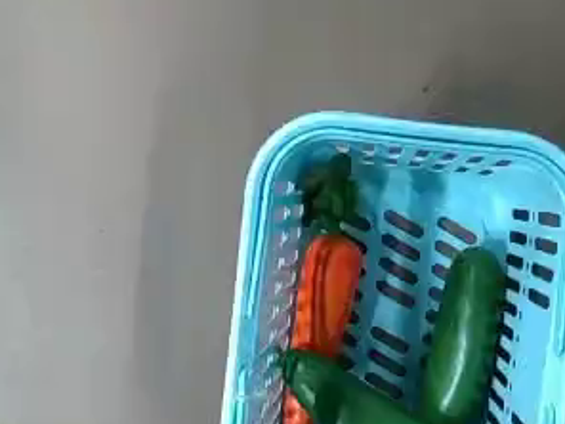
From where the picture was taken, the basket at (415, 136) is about 0.413 m away.
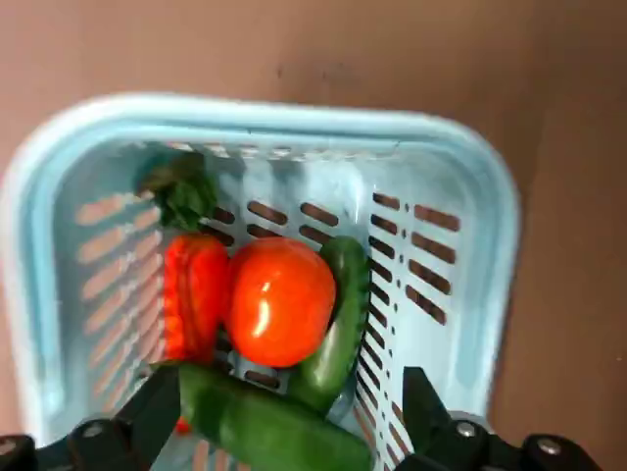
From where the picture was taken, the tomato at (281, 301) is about 0.241 m away.
